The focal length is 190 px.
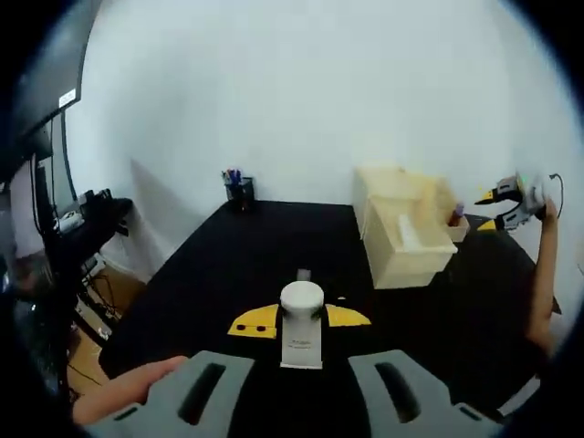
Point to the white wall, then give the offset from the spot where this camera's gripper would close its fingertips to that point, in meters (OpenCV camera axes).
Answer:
[301, 90], offset (0.019, -0.434, 0.365)

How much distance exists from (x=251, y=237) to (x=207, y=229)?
0.144m

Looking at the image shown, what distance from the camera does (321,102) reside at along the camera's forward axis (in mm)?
500

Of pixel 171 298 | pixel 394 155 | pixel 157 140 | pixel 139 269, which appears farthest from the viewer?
pixel 139 269

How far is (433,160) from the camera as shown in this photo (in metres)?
0.515

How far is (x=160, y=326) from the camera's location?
232 millimetres

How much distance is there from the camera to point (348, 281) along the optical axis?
1.129 feet

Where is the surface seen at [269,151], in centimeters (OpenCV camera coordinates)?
(-8.6, -21.7, 59.9)

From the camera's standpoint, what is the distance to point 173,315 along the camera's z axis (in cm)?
25.9

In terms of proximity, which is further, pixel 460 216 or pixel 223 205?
pixel 223 205

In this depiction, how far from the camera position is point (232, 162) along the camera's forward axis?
63.4cm

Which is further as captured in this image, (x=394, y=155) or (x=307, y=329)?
(x=394, y=155)

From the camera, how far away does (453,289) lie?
11.21 inches

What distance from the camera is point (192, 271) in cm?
36.2

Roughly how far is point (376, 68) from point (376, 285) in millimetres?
586

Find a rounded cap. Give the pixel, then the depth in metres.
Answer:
[301, 311], 0.102 metres

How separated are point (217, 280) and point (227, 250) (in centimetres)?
9.9

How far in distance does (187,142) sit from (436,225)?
31.86 inches

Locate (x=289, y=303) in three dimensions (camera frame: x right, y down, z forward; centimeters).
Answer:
(-0.4, 5.0, 10.6)
